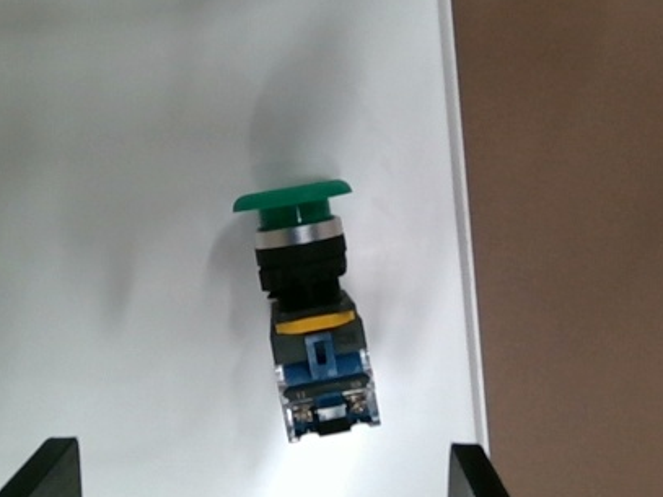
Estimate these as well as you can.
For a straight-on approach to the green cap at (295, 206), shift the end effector 0.6 cm right and 6.2 cm up.
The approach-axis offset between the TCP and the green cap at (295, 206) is 5.1 cm.
